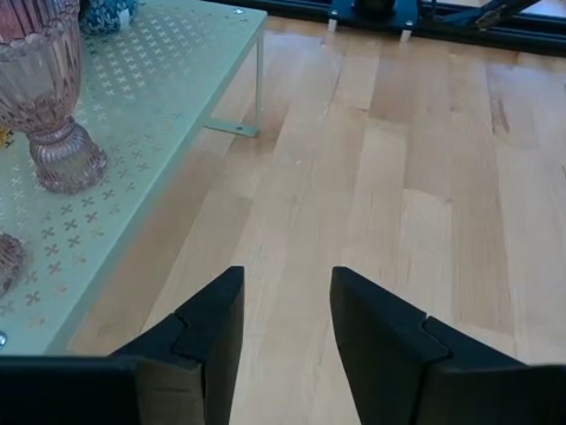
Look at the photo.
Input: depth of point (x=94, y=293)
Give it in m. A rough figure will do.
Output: 0.18
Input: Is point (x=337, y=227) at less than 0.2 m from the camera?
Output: no
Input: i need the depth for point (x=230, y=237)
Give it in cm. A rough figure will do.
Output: 35
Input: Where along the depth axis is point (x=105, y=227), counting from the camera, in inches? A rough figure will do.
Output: 7
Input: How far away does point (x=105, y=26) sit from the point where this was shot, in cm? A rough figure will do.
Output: 29
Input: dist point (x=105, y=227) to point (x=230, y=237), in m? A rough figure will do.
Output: 0.17
